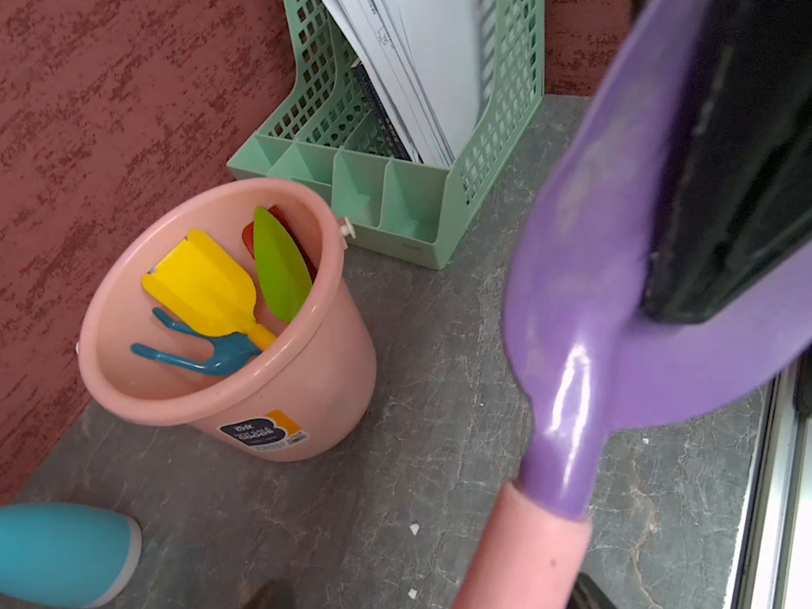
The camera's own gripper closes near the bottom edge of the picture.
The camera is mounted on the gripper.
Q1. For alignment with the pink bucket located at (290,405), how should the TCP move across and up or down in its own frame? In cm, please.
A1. 10.6 cm left, 9.3 cm down

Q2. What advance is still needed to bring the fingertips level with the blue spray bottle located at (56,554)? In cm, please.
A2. about 19.0 cm

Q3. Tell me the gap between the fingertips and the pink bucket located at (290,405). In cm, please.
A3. about 25.9 cm

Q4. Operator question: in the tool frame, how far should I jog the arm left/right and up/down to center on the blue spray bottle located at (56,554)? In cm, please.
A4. 31.7 cm left, 21.7 cm down

